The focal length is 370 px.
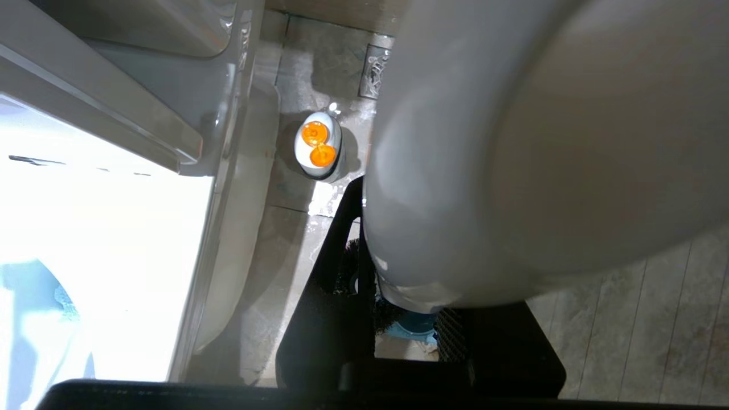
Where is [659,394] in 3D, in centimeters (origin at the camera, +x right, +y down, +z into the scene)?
(57.3, 37.0, 71.0)

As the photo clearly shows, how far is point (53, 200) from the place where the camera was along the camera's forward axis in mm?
284

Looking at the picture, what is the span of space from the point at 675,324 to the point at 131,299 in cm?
92.0

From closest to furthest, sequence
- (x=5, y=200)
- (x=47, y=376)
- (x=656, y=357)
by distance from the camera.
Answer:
(x=5, y=200) < (x=47, y=376) < (x=656, y=357)

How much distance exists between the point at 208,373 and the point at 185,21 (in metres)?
0.679

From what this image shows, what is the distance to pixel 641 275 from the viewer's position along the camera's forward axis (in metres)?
0.726

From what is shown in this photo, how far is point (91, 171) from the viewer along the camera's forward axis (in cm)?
28.8

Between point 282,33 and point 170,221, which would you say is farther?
point 282,33

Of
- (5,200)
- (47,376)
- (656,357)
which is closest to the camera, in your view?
(5,200)

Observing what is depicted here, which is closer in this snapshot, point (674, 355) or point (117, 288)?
point (117, 288)

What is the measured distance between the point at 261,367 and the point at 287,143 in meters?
0.440

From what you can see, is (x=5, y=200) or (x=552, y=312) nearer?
(x=5, y=200)

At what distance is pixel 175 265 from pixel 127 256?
38mm

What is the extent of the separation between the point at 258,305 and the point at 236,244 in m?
0.149

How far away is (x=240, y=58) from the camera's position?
11.15 inches

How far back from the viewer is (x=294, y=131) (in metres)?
0.727

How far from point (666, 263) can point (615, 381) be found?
25.5cm

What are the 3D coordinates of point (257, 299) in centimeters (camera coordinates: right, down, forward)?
(-21.5, 18.4, 71.4)

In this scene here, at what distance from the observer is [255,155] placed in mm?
673

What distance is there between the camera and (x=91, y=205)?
29.0 cm

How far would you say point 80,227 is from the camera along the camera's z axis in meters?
0.291

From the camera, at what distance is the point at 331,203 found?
72.7cm

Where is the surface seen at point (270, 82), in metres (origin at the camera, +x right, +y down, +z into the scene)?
(-0.192, -0.245, 0.727)
